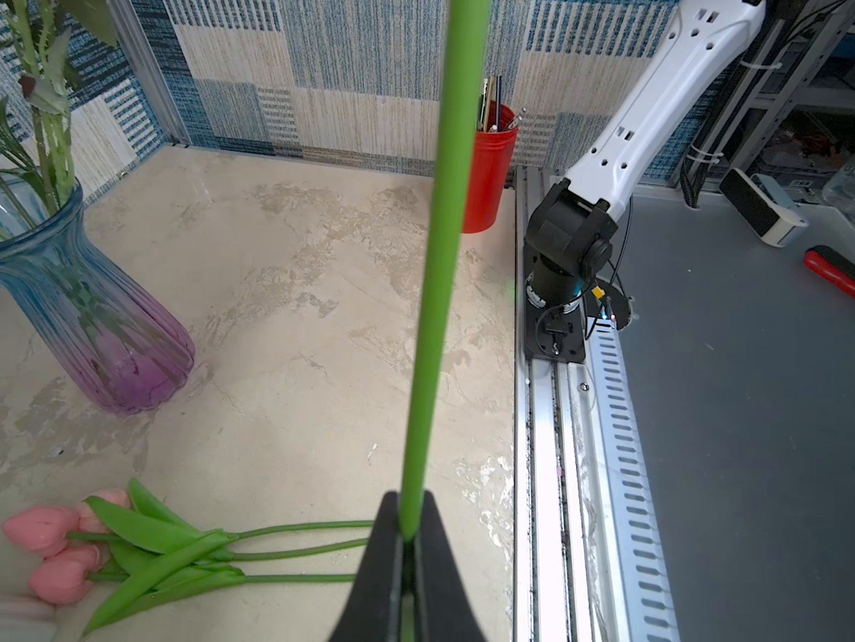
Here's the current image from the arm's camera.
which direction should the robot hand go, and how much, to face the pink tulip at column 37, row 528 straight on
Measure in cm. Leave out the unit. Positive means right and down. -28.9, 18.6
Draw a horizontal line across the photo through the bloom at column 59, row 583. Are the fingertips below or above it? above
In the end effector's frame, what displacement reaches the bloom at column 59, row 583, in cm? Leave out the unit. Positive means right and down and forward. -27.1, 22.0, 9.8
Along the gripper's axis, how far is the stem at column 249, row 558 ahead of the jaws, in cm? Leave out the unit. 12.8
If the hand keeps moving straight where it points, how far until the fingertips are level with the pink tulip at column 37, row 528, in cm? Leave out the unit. 11.7
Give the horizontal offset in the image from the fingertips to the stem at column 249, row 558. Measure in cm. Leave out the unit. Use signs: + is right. -14.1
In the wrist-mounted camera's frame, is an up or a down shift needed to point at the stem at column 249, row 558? down
